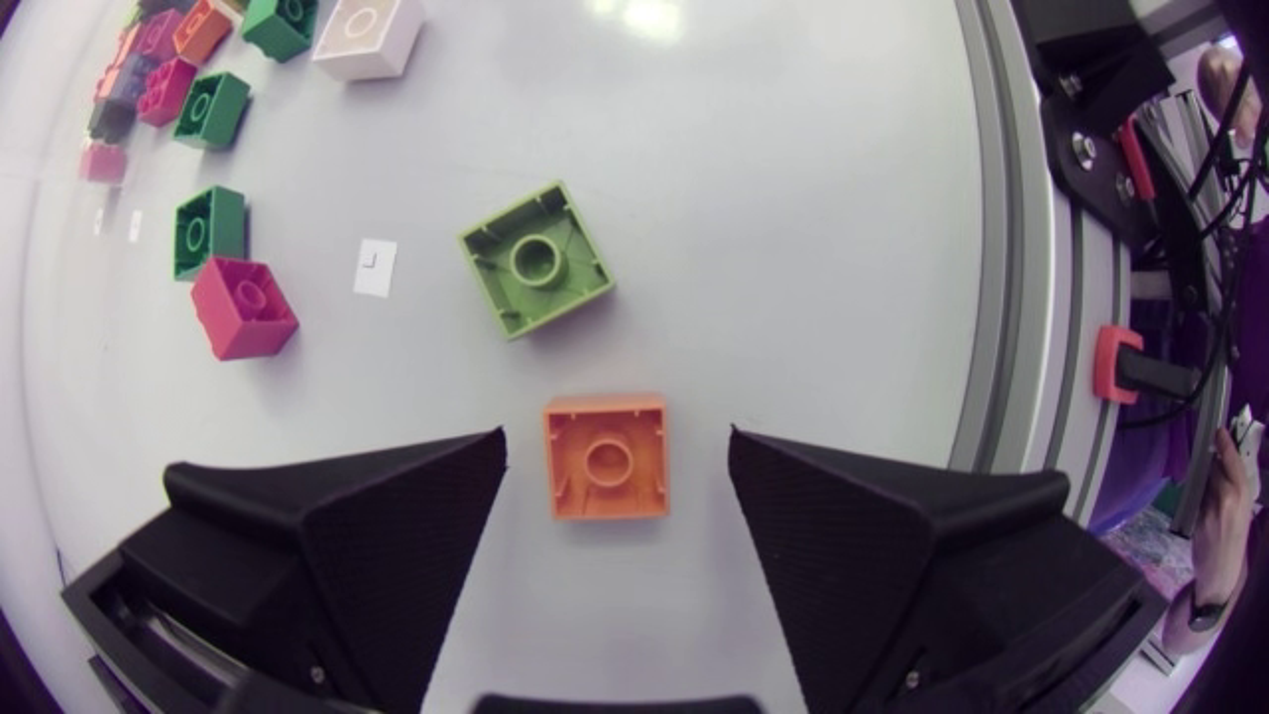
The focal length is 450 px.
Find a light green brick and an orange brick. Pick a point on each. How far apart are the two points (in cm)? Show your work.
Light green brick: pixel (536, 258), depth ≈ 11.9 cm
Orange brick: pixel (607, 455), depth ≈ 11.5 cm
Offset in the image plane ≈ 5.6 cm
Depth offset = 11.9 − 11.5 = 0.4 cm
Total distance = √(offset in the image plane² + depth offset²) = √(5.6² + 0.4²) = 5.6 cm
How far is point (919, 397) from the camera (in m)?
0.13
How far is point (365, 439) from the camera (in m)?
0.14
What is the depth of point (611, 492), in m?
0.11
